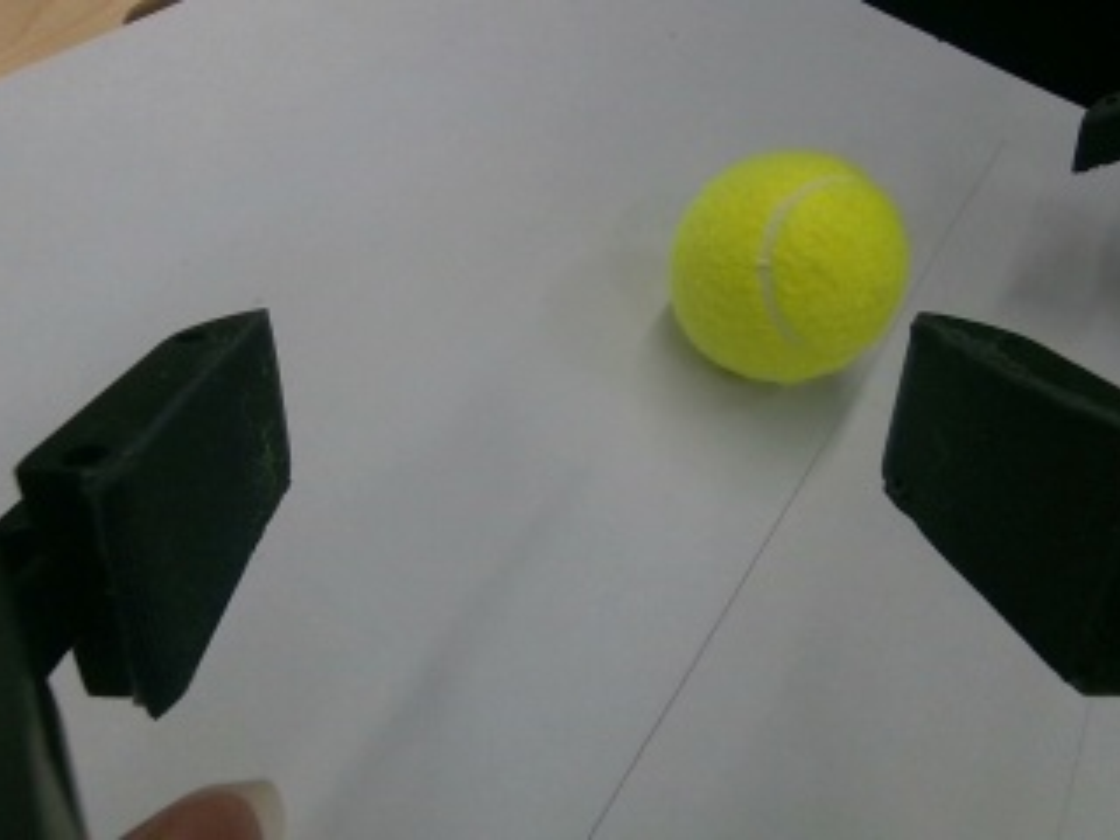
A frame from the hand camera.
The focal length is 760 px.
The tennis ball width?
0.061 m
